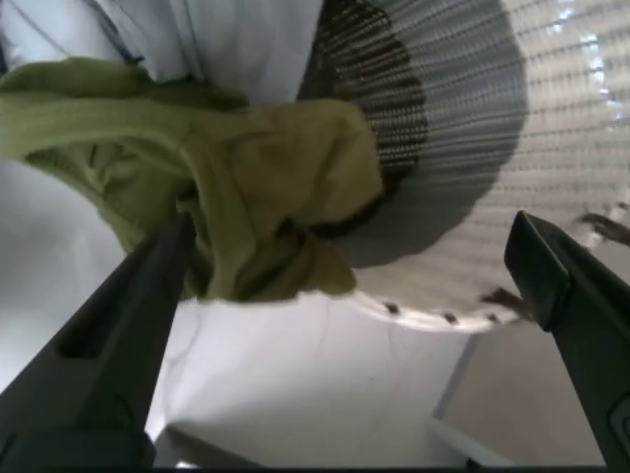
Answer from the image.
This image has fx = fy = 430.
[request] Let me know the depth of the spot at (551,422).
[reply] roughly 31.9 in
[request] Tell which is farther away: the spot at (398,409) or the spot at (30,294).
[reply] the spot at (398,409)
[request] the camera and the spot at (215,384) more than 70 in apart? Write 1 for yes and 0 for no.
[reply] 0
